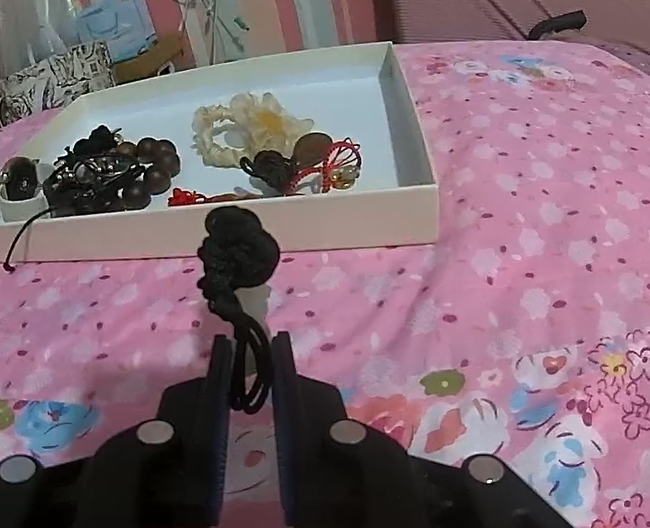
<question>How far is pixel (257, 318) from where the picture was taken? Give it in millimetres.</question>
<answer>118 millimetres.</answer>
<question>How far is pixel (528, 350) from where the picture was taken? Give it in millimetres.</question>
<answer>163 millimetres.</answer>
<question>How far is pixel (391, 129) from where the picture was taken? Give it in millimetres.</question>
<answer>312 millimetres.</answer>
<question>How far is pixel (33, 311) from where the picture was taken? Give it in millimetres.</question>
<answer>215 millimetres.</answer>
